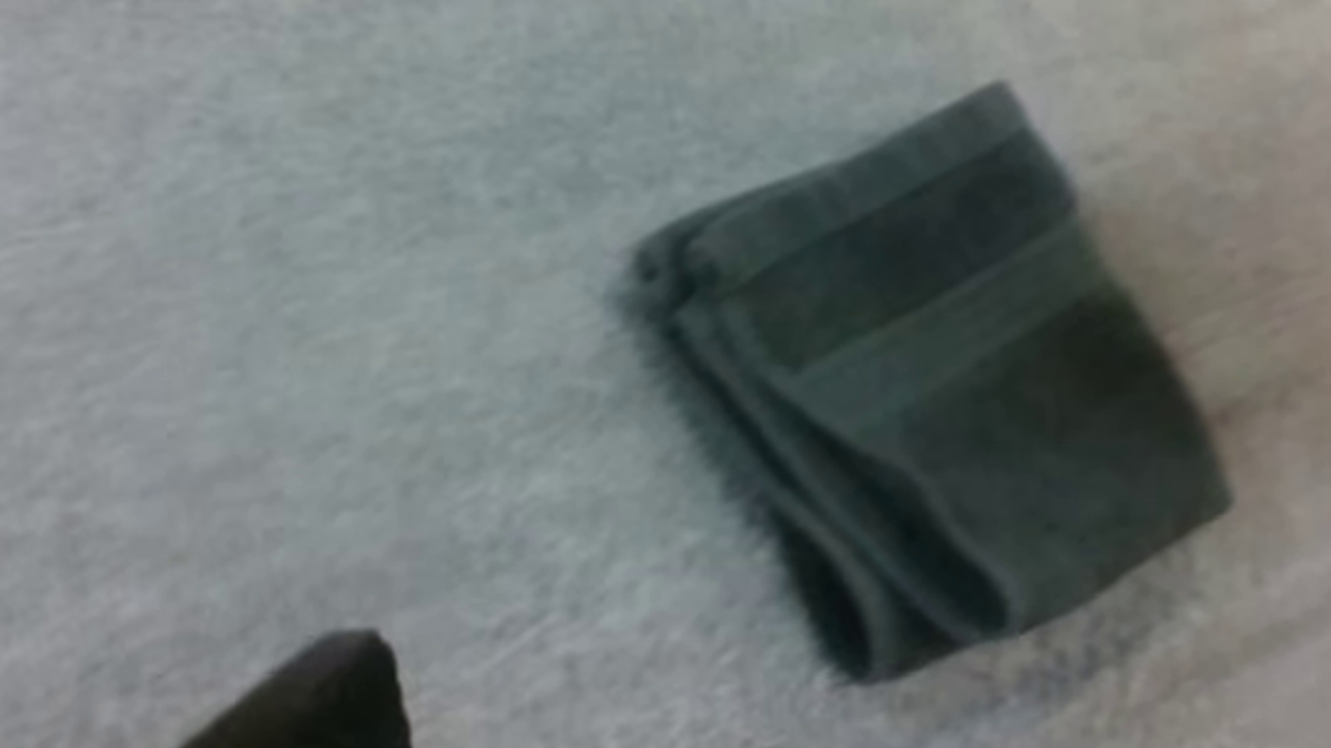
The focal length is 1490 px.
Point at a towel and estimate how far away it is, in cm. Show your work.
Pixel: (913, 351)
Edges: (817, 173), (1057, 615)
Size in pixels = √((1057 - 817)² + (615 - 173)²) = 503 px
Physical size ≈ 14.3 cm
Distance from the camera = focal length × physical size / size in pixels = 1490 × 14.3 / 503 = 42.4 cm
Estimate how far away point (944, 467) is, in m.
0.41
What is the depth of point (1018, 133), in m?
0.48
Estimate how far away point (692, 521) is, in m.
0.38
